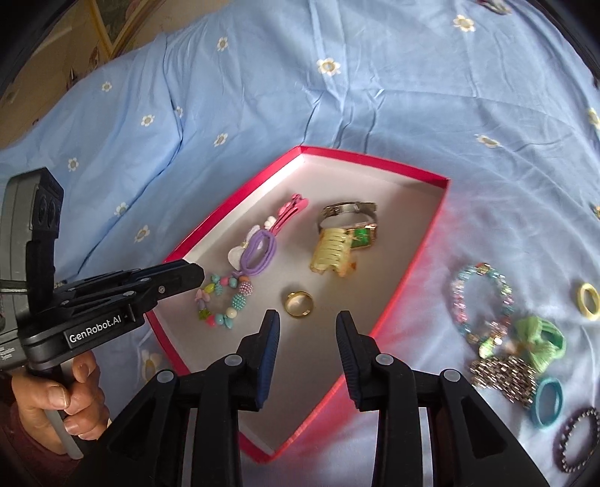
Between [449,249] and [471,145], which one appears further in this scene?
[471,145]

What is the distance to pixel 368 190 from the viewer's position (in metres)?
0.242

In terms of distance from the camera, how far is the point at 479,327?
0.408ft

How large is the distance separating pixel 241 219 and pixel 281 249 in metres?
0.080

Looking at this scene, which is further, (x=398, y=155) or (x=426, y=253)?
(x=398, y=155)

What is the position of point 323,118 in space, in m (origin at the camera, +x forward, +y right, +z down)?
(0.390, 0.036, -0.269)

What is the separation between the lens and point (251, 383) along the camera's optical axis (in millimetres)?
69

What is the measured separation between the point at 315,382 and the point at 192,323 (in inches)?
5.00

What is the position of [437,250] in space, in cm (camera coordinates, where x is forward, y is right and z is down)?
(17.6, 11.4, -0.6)

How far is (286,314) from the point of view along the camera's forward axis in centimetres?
17.9

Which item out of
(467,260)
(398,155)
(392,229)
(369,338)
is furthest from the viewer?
(398,155)

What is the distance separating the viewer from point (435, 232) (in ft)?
0.620

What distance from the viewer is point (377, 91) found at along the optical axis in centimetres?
33.6

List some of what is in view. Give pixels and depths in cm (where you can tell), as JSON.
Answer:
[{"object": "green bow hair tie", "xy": [536, 337]}, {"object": "yellow ring", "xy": [588, 301]}, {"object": "colourful bead bracelet", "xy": [221, 299]}, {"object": "pastel bead bracelet", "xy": [479, 295]}, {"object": "red box", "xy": [233, 209], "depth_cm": 26.4}, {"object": "teal hair tie", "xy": [547, 403]}]

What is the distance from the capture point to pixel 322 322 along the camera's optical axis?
0.167m

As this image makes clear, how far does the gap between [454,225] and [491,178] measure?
8.7 centimetres

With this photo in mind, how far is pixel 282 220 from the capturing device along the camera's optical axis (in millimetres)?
236

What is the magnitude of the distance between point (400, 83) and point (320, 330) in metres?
0.440
